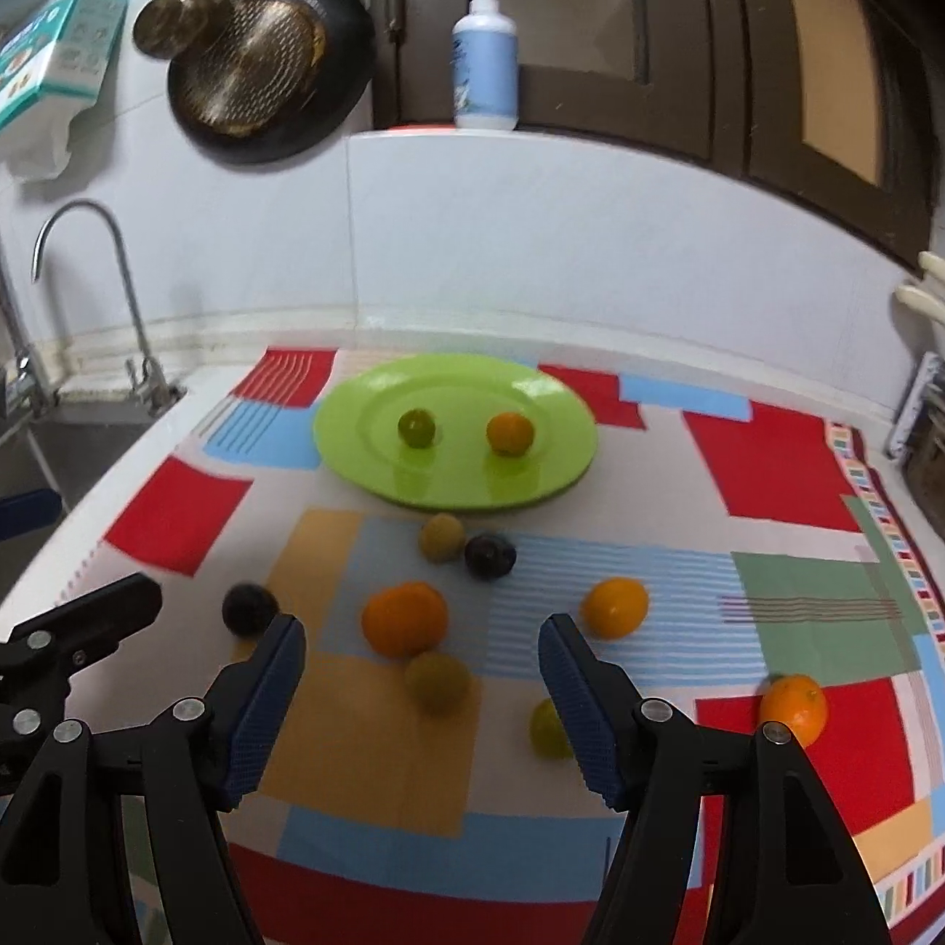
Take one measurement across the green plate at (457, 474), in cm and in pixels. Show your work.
Physical size ≈ 21.3 cm
Opposite edges: (313, 432), (596, 432)
Size in the image = 596 − 313 = 283 px
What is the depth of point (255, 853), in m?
0.132
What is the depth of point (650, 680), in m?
0.191
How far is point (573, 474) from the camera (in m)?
0.283
